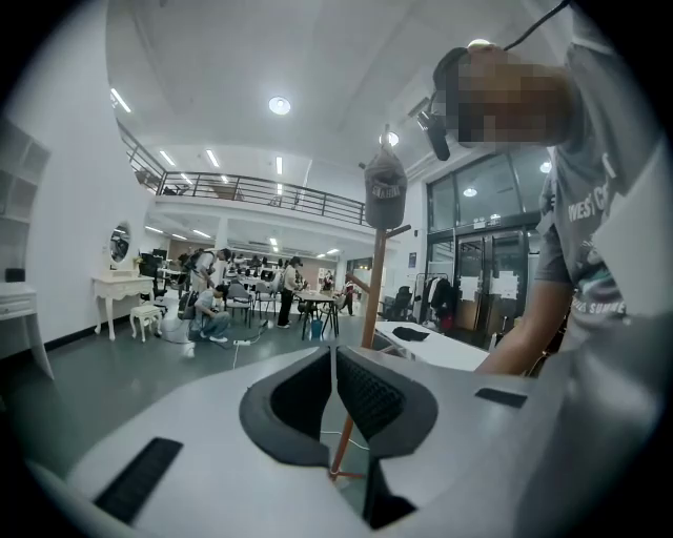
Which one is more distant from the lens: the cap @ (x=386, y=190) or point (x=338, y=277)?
point (x=338, y=277)

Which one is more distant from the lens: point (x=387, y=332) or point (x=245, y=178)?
point (x=245, y=178)

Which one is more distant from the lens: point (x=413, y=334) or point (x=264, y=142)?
point (x=264, y=142)

